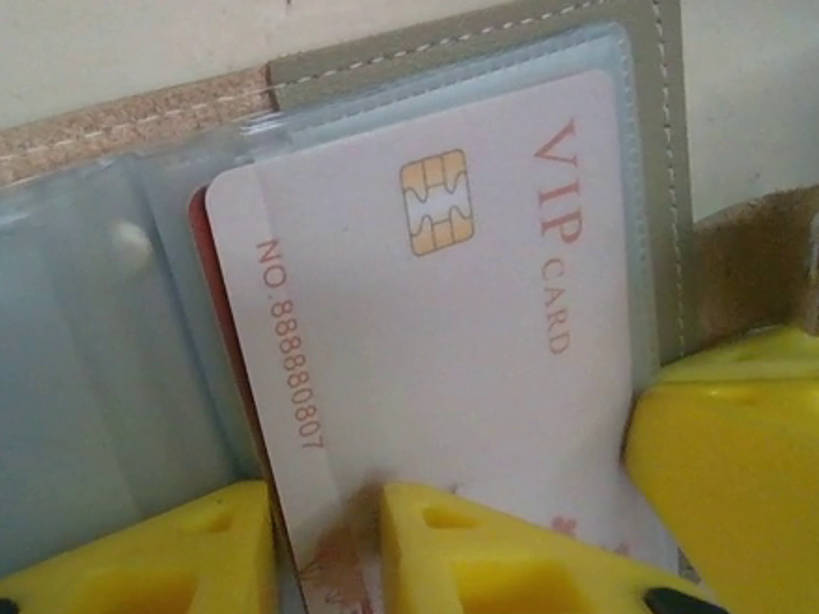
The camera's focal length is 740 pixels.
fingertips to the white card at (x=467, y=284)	4 cm.
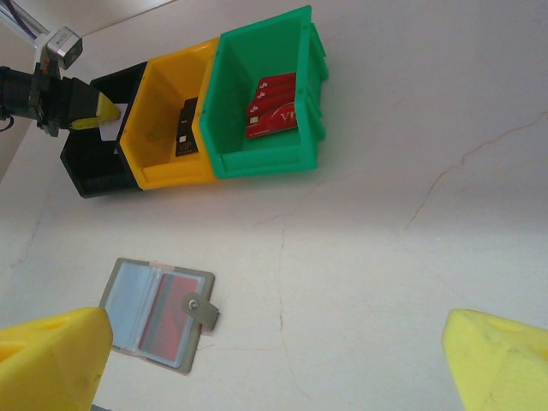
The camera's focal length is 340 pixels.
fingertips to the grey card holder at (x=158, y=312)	32 cm.
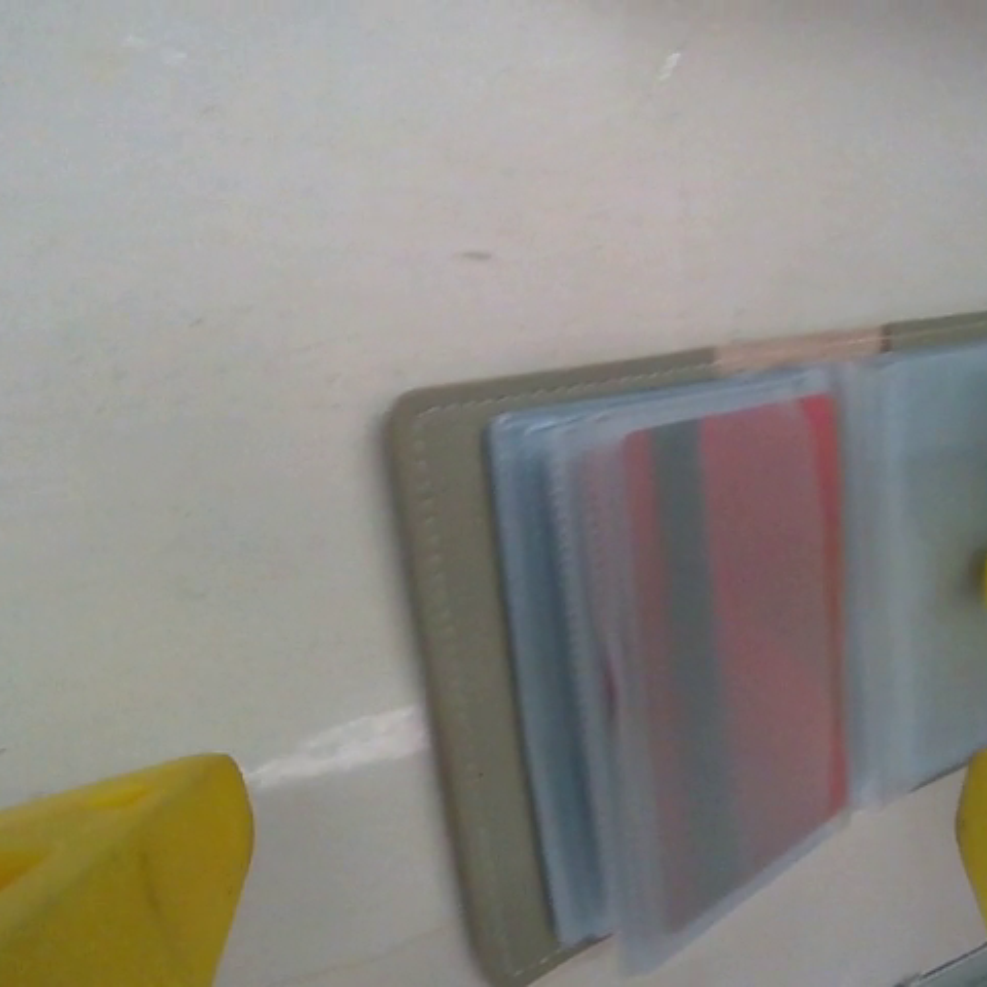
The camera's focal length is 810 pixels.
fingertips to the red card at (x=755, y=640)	7 cm.
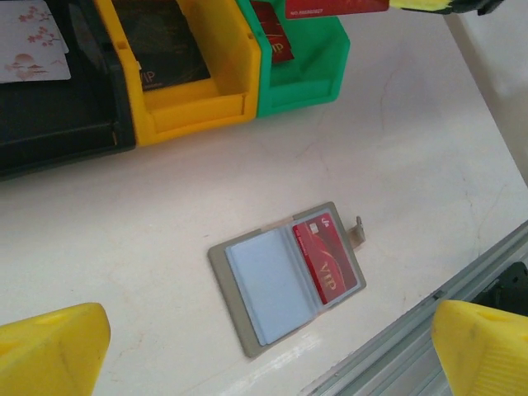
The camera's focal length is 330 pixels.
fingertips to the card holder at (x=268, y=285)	22 cm.
